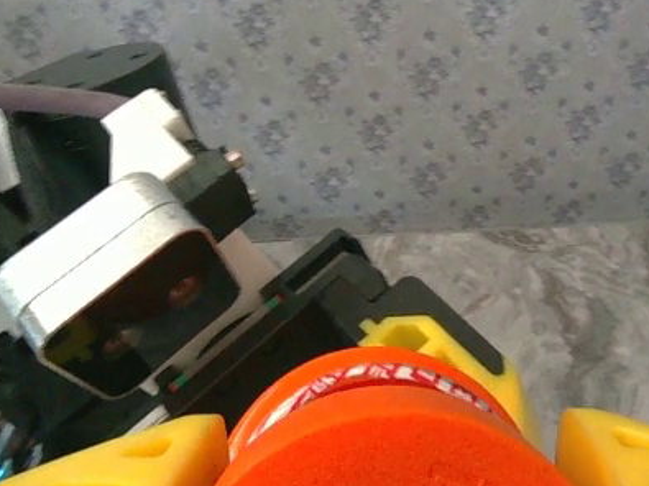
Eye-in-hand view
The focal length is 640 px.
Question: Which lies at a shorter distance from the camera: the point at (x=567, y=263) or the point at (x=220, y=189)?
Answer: The point at (x=220, y=189) is nearer the lens.

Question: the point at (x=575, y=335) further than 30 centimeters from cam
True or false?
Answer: true

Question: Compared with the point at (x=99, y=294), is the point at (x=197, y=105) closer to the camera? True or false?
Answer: false

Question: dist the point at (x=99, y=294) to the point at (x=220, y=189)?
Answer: It comes to 3.9 centimeters.

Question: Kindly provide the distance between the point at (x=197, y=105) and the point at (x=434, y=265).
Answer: Best guess: 30.5 centimeters.

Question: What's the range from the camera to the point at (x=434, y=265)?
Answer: It's about 67.2 centimeters away.

